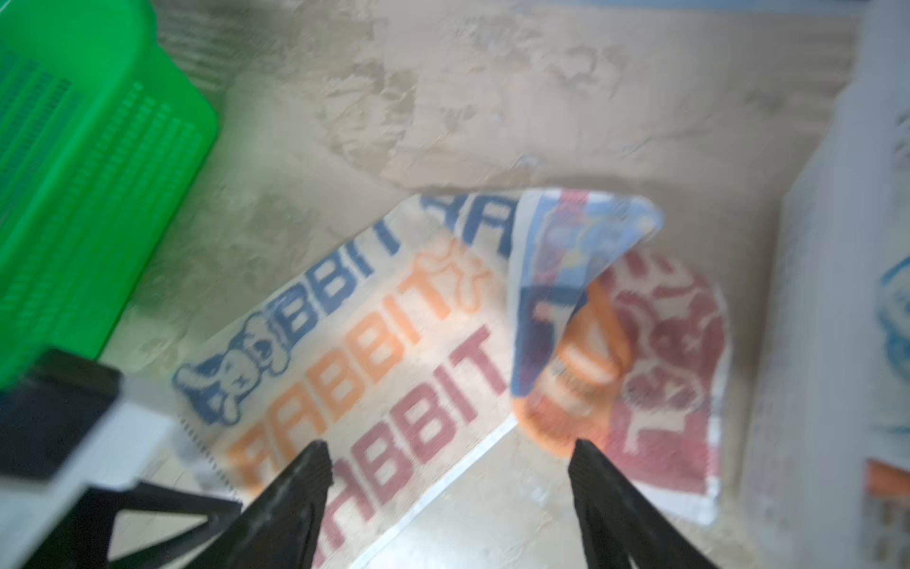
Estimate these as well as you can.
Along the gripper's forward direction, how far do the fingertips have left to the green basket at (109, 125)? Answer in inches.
8.1
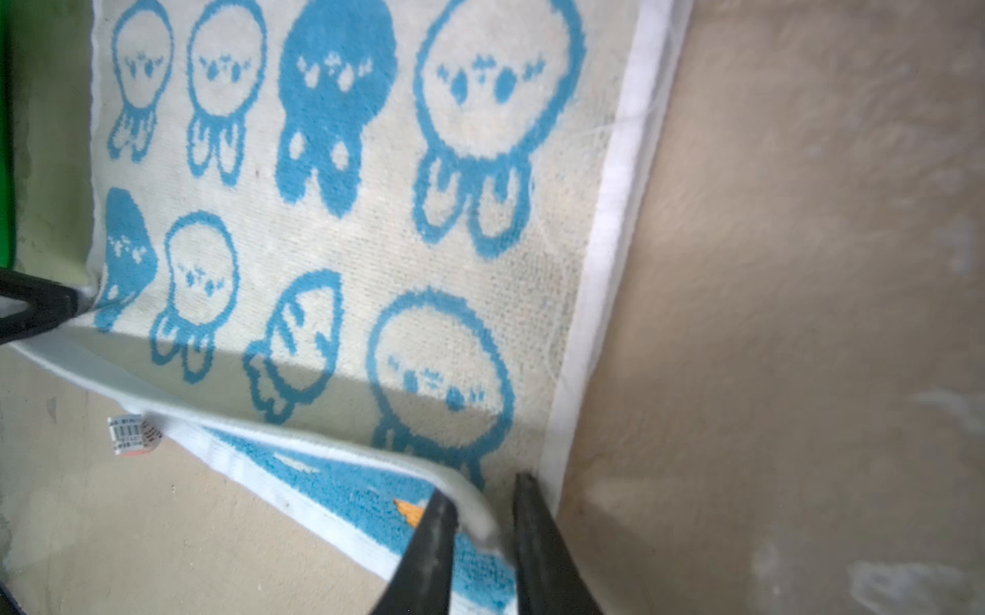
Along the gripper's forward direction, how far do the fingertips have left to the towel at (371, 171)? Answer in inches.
2.1
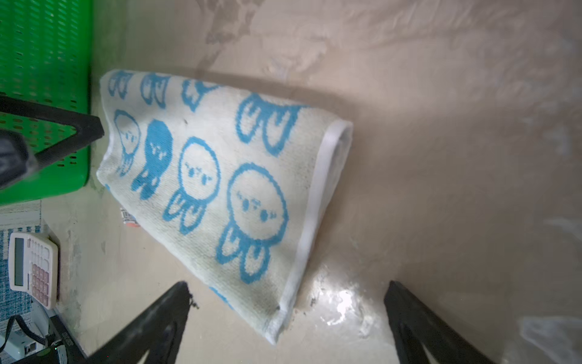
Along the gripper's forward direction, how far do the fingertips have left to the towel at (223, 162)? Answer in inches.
2.6
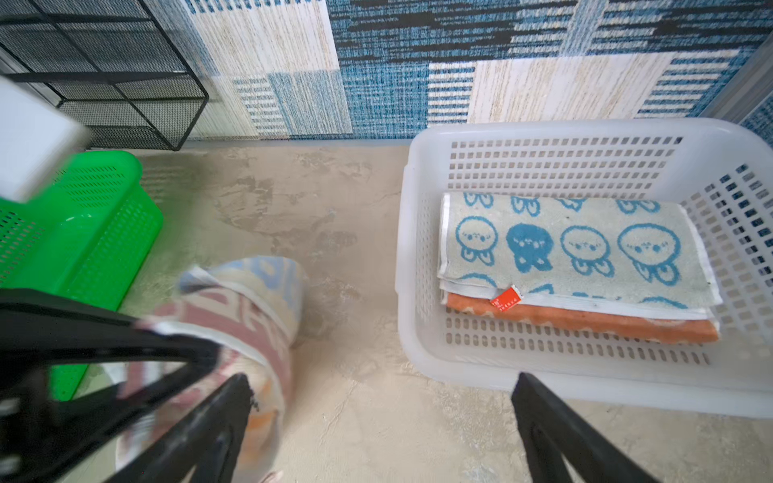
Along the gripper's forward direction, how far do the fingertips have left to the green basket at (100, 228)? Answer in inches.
9.7
